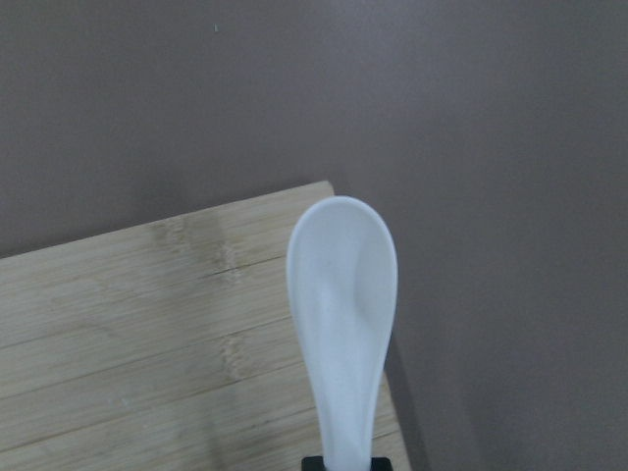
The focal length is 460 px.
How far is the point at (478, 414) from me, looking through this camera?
9.8 inches
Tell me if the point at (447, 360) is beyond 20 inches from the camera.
nope
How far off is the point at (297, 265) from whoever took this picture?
6.6 inches
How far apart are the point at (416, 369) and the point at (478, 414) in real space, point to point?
1.6 inches
